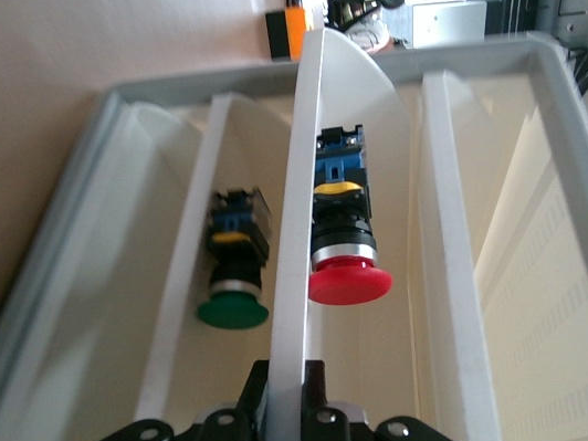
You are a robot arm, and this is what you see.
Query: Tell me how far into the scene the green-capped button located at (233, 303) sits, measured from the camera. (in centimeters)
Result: 22.2
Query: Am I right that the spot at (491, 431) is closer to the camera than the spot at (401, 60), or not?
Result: Yep.
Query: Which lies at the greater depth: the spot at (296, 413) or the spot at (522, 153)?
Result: spot at (522, 153)
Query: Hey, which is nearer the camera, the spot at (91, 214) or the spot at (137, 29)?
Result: spot at (91, 214)
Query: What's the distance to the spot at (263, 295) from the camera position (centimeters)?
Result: 24.3
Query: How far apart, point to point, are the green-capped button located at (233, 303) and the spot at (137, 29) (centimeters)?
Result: 24.3
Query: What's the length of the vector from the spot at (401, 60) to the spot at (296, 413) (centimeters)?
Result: 20.7
